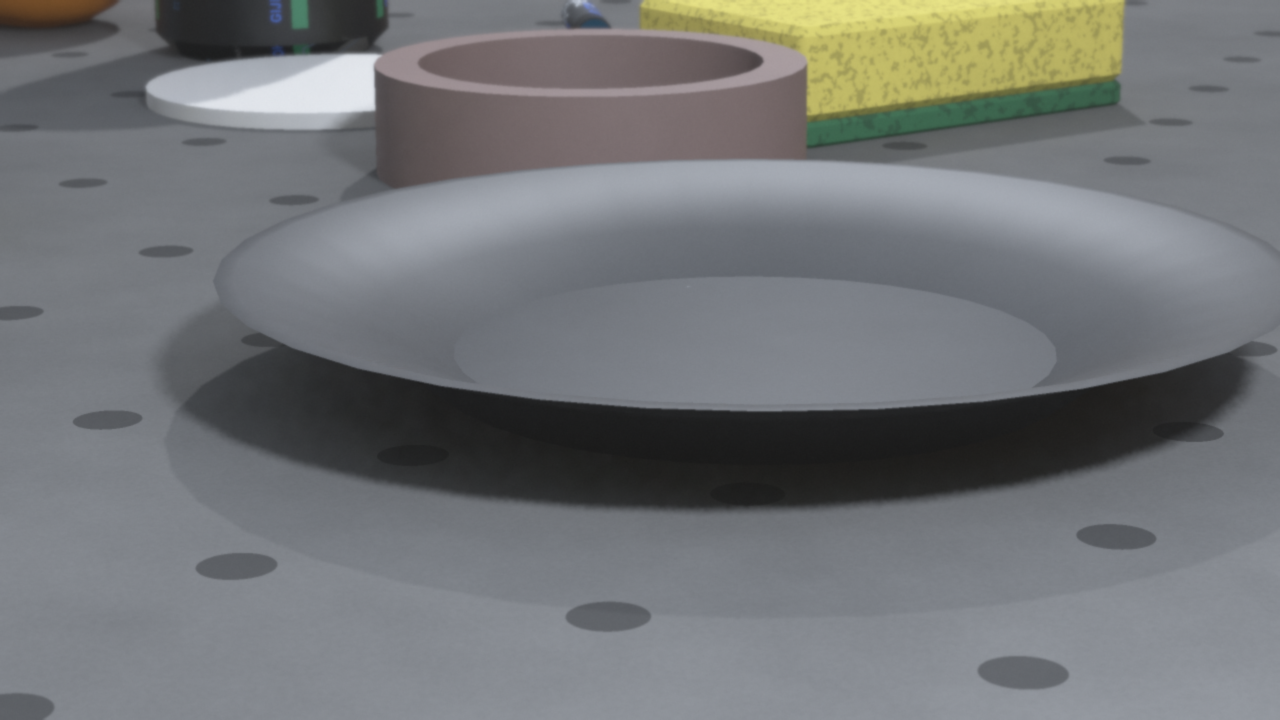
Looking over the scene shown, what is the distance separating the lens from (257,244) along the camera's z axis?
449 millimetres

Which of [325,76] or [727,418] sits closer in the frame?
[727,418]

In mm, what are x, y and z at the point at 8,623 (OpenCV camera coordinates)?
(-77, 32, 331)

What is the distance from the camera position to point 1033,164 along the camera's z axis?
0.606 meters

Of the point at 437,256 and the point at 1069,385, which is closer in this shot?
the point at 1069,385

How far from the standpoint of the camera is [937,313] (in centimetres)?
46.0

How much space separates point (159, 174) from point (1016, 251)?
0.212 meters

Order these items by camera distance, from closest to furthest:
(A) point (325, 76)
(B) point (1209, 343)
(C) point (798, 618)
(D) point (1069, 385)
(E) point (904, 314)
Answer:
(C) point (798, 618)
(D) point (1069, 385)
(B) point (1209, 343)
(E) point (904, 314)
(A) point (325, 76)

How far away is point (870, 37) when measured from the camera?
627 mm

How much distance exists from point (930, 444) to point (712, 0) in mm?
288

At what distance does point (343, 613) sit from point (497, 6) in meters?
0.544

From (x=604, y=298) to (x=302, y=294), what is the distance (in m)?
0.061

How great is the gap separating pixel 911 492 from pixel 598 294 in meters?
0.109

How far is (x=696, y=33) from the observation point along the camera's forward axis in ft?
2.087

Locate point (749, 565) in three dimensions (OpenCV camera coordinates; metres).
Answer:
(0.014, 0.026, 0.350)

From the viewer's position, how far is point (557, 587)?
0.342m

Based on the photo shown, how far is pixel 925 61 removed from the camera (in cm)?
63.9

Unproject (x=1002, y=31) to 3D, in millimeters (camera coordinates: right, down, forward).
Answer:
(87, -78, 651)

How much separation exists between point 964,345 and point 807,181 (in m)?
0.079

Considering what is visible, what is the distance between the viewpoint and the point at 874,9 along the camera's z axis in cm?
64.6

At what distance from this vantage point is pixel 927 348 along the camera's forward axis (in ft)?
1.437

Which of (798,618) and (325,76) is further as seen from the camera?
(325,76)

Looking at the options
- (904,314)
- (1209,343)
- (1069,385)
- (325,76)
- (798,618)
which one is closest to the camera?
(798,618)
